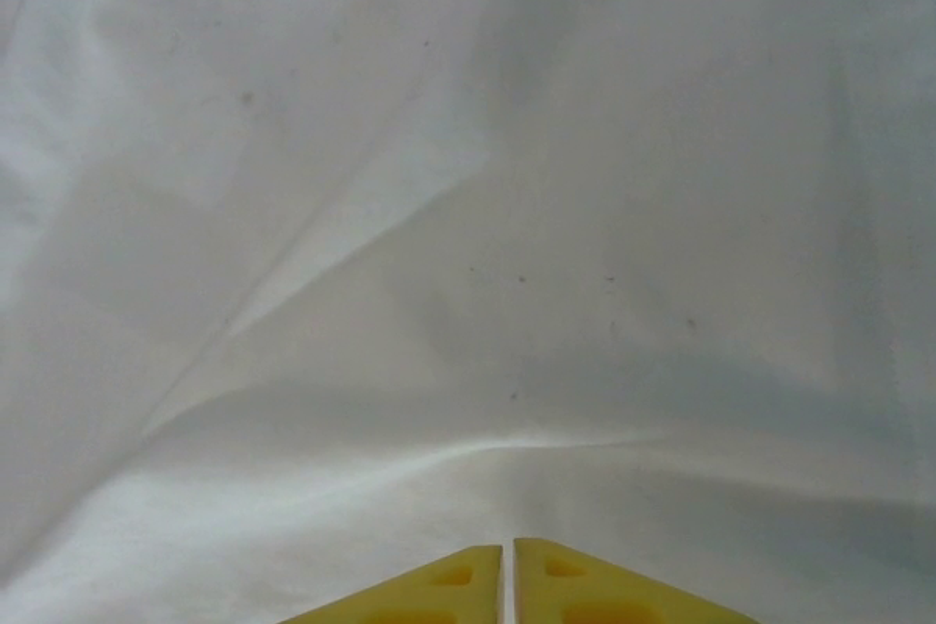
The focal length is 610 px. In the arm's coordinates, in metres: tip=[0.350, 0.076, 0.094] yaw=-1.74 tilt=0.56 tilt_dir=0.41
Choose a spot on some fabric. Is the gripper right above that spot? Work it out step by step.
Fabric: pixel (400, 265)
Going straight down, the gripper lands at: (599, 474)
Offset right in the image ≈ -0.058 m
Offset up in the image ≈ 0.060 m
Image right, in the arm's axes = (cos(yaw), sin(yaw)) = (cos(-1.74), sin(-1.74)) = (-0.168, -0.986)
Image up, in the arm's axes = (-sin(yaw), cos(yaw)) = (0.986, -0.168)
Move = offset right * image right + offset up * image up = -0.058 * (-0.168, -0.986) + 0.060 * (0.986, -0.168) = (0.069, 0.047) m
New position = tip + move = (0.350, 0.076) + (0.069, 0.047) = (0.419, 0.123) m
Distance to move = sqrt(0.069^2 + 0.047^2) = 0.083 m
Lined up (within 0.02 m)? 0.083 >= 0.02, so no
